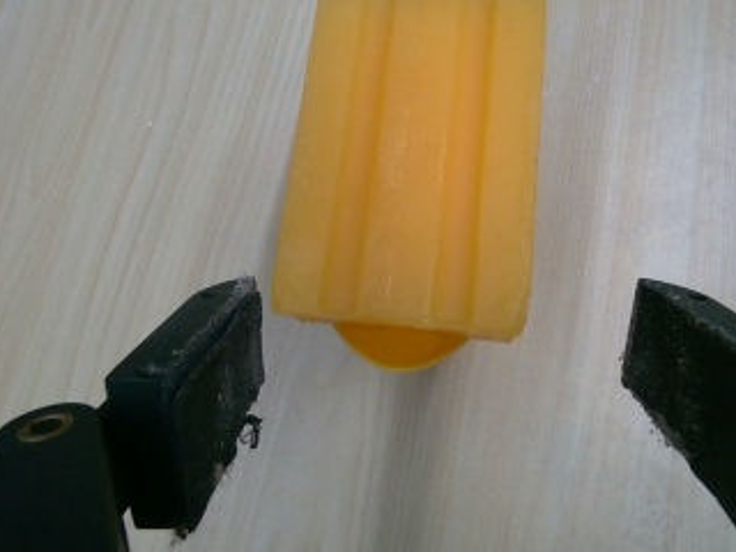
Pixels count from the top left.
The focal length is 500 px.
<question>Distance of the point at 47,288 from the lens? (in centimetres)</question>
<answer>25.8</answer>
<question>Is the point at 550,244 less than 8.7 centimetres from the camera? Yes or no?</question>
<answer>No.</answer>
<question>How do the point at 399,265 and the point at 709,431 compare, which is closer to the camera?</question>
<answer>point at 709,431</answer>
